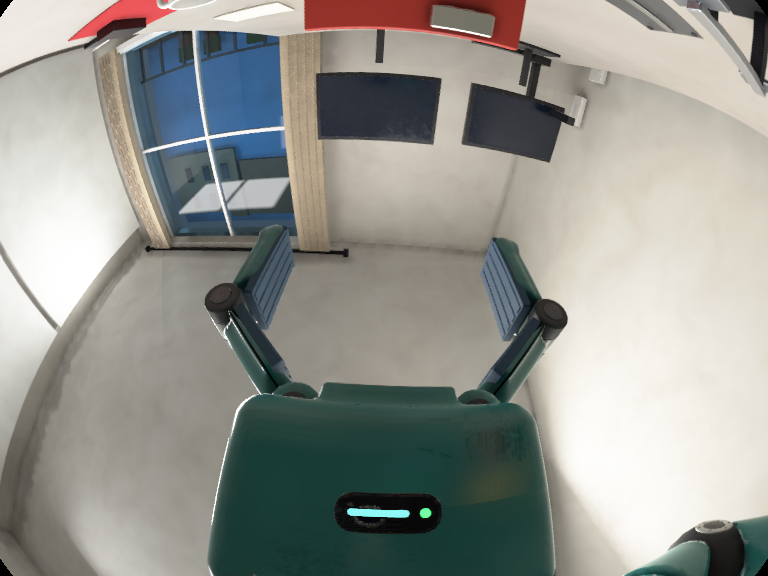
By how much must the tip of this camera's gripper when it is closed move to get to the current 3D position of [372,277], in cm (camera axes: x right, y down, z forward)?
(-10.6, -7.5, 239.7)

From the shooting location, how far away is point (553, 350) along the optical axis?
5.123 feet

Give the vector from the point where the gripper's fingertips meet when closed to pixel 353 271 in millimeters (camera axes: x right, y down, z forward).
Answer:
(-281, -132, 2440)

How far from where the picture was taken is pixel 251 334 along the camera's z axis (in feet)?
0.27

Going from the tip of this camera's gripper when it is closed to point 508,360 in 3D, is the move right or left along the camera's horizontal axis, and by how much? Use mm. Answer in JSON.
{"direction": "right", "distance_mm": 35}

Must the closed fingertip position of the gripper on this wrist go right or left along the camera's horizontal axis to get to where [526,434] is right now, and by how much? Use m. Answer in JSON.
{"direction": "right", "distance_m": 0.028}

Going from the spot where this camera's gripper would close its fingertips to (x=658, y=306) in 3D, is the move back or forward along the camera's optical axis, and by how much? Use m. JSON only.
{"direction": "forward", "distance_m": 0.630}

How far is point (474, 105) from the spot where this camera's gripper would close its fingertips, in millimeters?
1354

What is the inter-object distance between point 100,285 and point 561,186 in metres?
4.54

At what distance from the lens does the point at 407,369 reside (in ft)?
6.23

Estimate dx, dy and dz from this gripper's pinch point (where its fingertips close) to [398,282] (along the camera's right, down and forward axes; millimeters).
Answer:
(126, -30, 2369)

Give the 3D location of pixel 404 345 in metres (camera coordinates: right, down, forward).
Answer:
(0.150, 0.420, 2.039)

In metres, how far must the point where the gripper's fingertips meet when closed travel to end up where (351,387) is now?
0.08

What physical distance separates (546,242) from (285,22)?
199.2 cm

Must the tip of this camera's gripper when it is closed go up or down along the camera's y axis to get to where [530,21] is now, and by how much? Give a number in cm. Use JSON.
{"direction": "up", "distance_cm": 75.5}

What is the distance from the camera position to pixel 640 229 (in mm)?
870

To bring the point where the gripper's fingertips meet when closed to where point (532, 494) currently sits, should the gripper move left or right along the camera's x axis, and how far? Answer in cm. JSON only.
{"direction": "right", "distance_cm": 2.7}

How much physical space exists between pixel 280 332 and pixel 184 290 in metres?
1.21

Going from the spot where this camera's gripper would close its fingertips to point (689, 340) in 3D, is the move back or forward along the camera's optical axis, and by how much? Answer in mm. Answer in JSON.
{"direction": "forward", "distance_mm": 448}

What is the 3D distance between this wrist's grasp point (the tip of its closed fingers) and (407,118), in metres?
1.36
